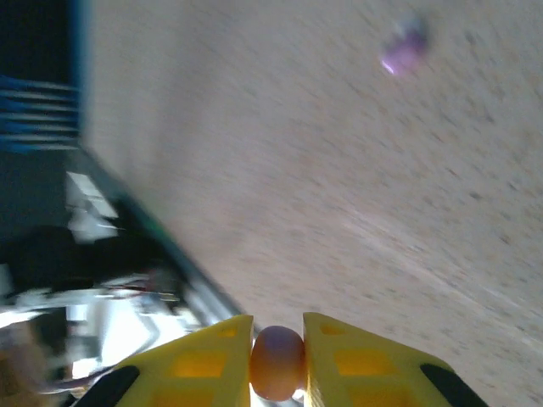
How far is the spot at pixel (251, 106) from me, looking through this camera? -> 265 mm
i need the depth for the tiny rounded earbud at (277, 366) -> 81 mm
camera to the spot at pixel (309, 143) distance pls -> 230 mm
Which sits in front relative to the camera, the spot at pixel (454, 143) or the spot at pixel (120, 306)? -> the spot at pixel (454, 143)
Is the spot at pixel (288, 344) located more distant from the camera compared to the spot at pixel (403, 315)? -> no
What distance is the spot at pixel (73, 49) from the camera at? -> 558 mm
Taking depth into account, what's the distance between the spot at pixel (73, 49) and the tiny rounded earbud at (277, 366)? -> 661 mm
